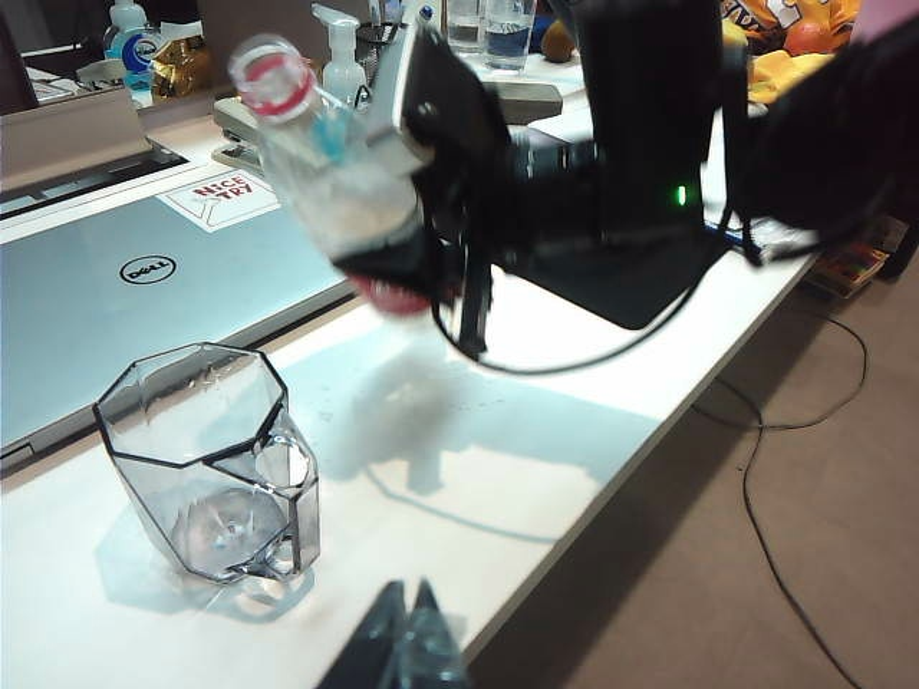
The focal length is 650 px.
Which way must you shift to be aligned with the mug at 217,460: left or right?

Left.

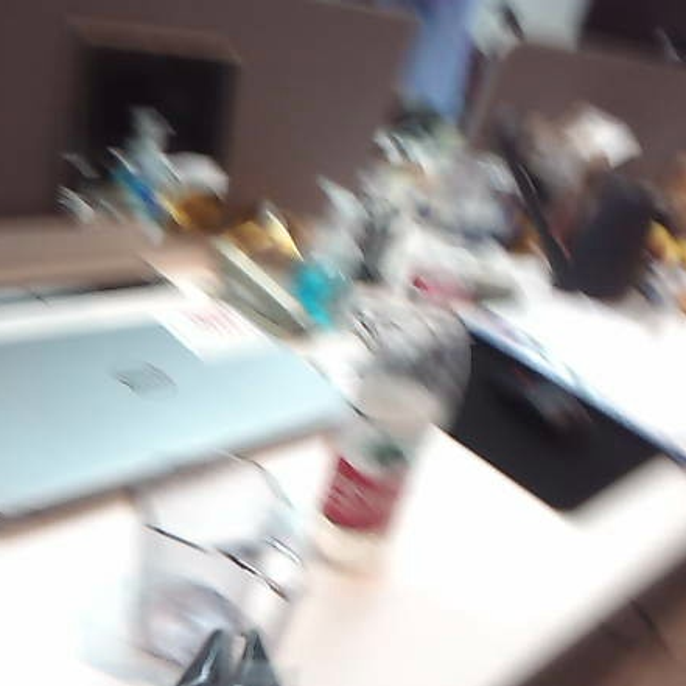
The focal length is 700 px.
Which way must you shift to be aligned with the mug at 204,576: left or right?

Left.

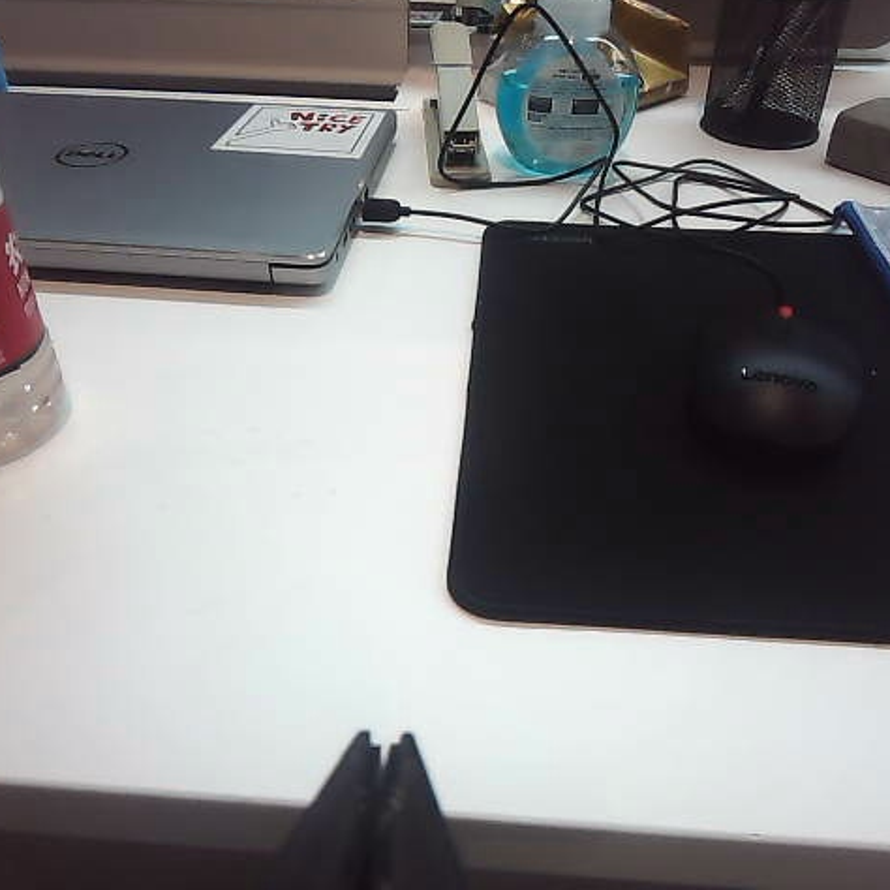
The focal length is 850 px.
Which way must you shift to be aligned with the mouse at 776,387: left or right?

Right.

